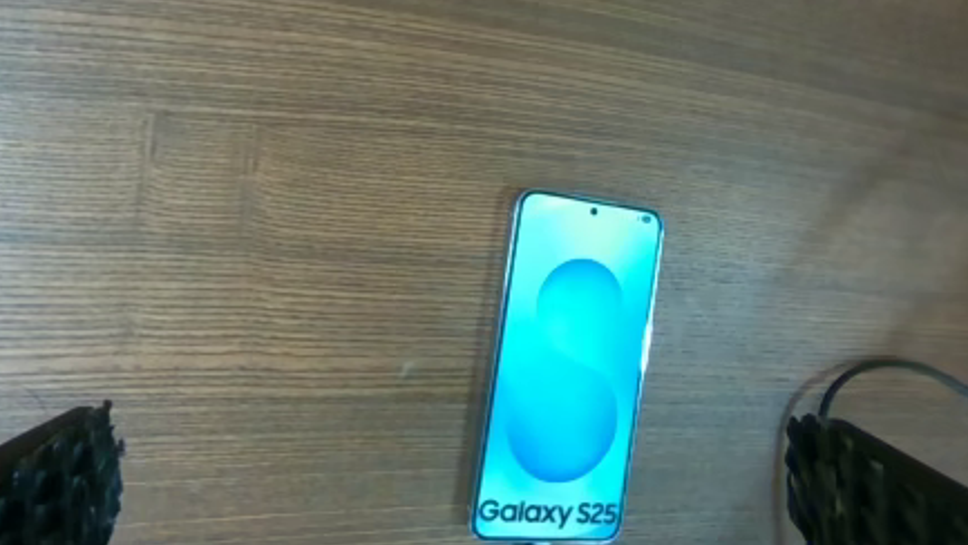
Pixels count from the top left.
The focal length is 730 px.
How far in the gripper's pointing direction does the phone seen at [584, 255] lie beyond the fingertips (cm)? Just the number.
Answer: 19.5
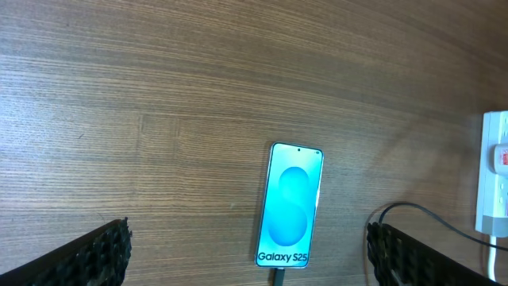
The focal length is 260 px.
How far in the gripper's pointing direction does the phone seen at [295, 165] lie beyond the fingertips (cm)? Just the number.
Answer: 19.5
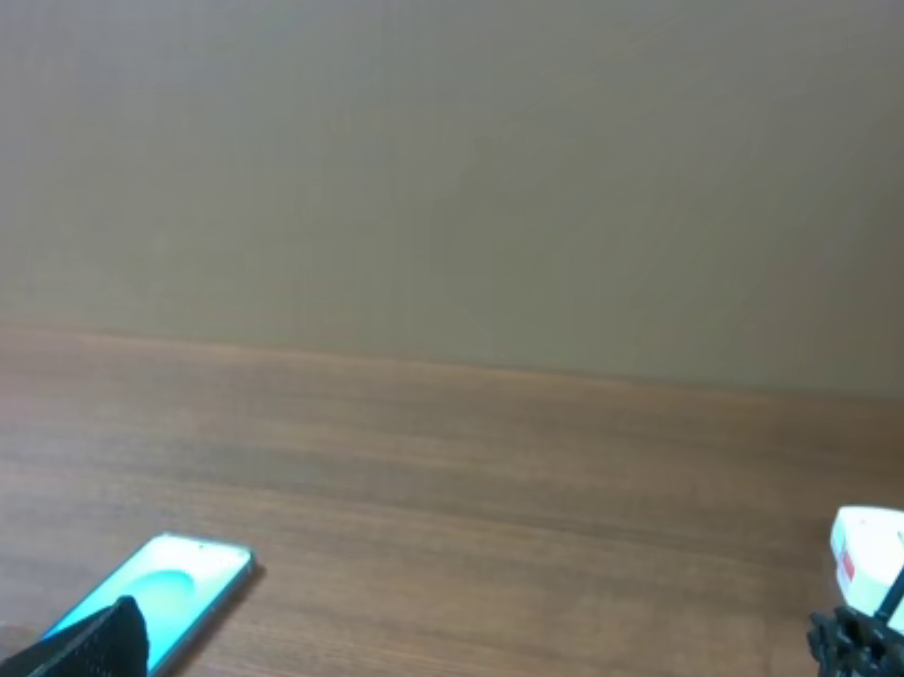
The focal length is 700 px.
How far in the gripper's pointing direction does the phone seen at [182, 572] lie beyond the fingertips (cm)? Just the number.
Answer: 22.7
